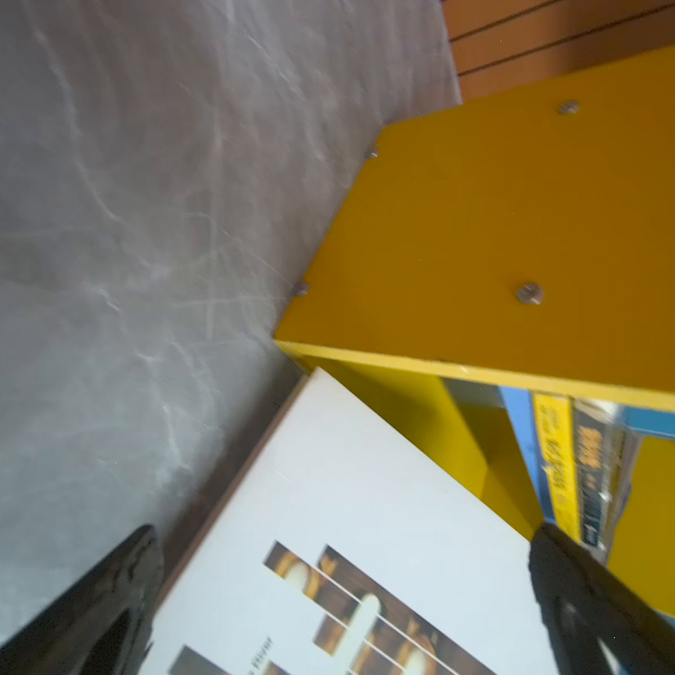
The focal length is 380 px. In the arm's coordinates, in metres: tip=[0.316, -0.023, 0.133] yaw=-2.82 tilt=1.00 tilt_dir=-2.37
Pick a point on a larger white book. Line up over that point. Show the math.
Larger white book: pixel (356, 568)
Going straight down, the gripper lands at: (115, 442)
Error right in the picture ≈ 0.086 m
Error up in the picture ≈ -0.077 m
Picture right, in the arm's axes = (cos(yaw), sin(yaw)) = (cos(-2.82), sin(-2.82)) = (-0.949, -0.316)
Picture up, in the arm's axes = (-sin(yaw), cos(yaw)) = (0.316, -0.949)
Move = error right × picture right + error up × picture up = 0.086 × (-0.949, -0.316) + (-0.077) × (0.316, -0.949) = (-0.106, 0.046) m
New position = tip + move = (0.316, -0.023) + (-0.106, 0.046) = (0.210, 0.023) m
Length of the move = √((-0.106)² + 0.046²) = 0.116 m
Lined up before the move (within 0.02 m)? 0.116 ≥ 0.02, so no
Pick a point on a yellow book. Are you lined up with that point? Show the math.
Yellow book: pixel (550, 406)
Going straight down, the gripper lands at: (115, 442)
Error right in the picture ≈ 0.096 m
Error up in the picture ≈ 0.016 m
Picture right, in the arm's axes = (cos(yaw), sin(yaw)) = (cos(-2.82), sin(-2.82)) = (-0.949, -0.316)
Picture up, in the arm's axes = (-sin(yaw), cos(yaw)) = (0.316, -0.949)
Move = error right × picture right + error up × picture up = 0.096 × (-0.949, -0.316) + 0.016 × (0.316, -0.949) = (-0.086, -0.046) m
New position = tip + move = (0.316, -0.023) + (-0.086, -0.046) = (0.230, -0.069) m
Length of the move = √((-0.086)² + (-0.046)²) = 0.098 m
Lined up (within 0.02 m)? 0.098 ≥ 0.02, so no
